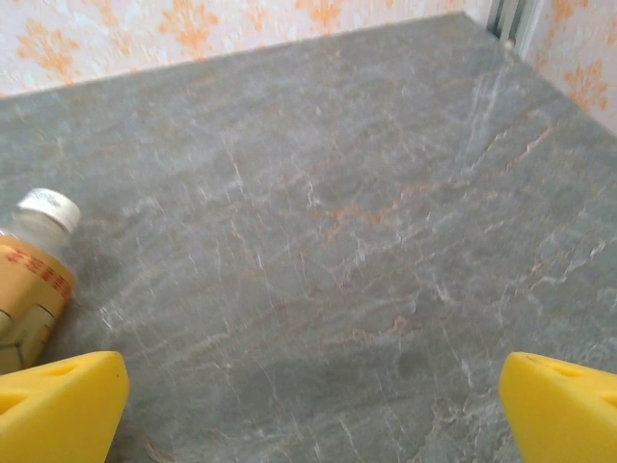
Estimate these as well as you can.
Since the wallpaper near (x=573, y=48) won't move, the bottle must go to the right in the image to meet it.
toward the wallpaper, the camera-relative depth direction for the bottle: farther
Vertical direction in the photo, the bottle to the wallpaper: up.
